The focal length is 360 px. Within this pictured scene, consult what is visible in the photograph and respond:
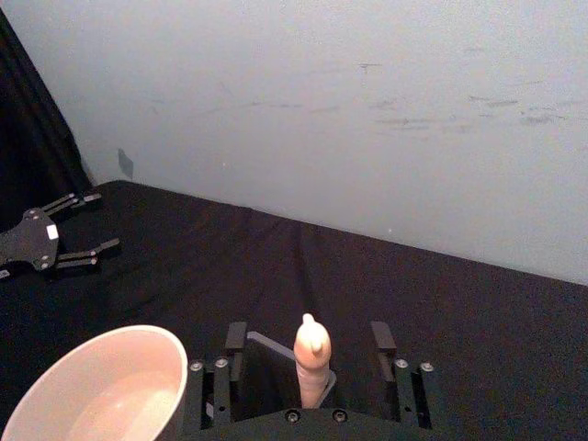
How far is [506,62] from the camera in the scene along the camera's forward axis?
1.001 feet

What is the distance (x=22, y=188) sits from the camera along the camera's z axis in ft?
2.866

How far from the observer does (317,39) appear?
393 millimetres

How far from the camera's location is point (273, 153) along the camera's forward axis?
0.524 meters

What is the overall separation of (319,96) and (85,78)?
1.796 feet

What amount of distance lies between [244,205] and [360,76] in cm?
31.3

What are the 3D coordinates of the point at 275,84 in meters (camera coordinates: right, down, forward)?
(-0.021, -0.173, 0.457)

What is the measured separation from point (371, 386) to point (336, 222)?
0.837 ft

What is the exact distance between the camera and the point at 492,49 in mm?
306

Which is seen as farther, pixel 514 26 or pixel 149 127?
pixel 149 127

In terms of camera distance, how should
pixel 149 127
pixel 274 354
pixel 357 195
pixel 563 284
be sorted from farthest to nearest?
pixel 149 127
pixel 357 195
pixel 563 284
pixel 274 354

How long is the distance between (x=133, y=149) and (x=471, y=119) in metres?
0.651

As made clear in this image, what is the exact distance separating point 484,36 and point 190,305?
1.330 feet

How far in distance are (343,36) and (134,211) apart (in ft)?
1.650

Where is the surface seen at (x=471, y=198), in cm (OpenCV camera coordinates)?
(19.3, -2.4, 38.7)

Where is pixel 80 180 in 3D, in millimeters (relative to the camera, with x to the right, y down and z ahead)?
(-554, -106, 940)

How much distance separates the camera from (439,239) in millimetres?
436

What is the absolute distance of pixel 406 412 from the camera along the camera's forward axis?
4.51 inches

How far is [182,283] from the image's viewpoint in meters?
0.473

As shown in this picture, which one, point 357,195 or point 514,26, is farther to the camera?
point 357,195

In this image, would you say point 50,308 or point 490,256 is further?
point 50,308

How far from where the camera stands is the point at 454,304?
0.363 m

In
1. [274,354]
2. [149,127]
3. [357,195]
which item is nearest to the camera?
[274,354]
